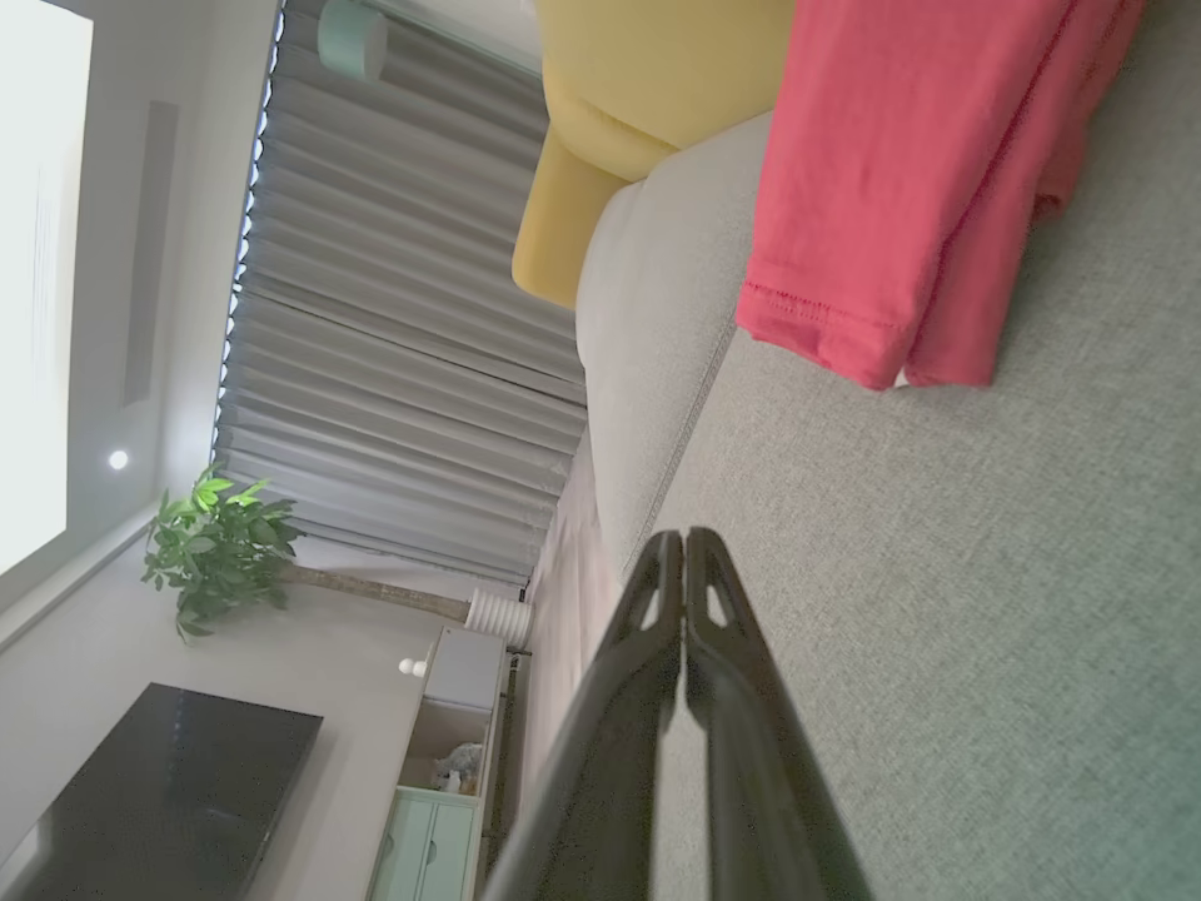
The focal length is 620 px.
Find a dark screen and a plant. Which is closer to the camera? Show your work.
Dark screen: at (165, 801), depth ≈ 214.8 cm
Plant: at (208, 543), depth ≈ 279.6 cm
Depths: 214.8 < 279.6
Closer to the camera: dark screen
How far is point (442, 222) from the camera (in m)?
3.268
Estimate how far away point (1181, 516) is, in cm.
11.8
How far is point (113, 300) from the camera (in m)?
2.782
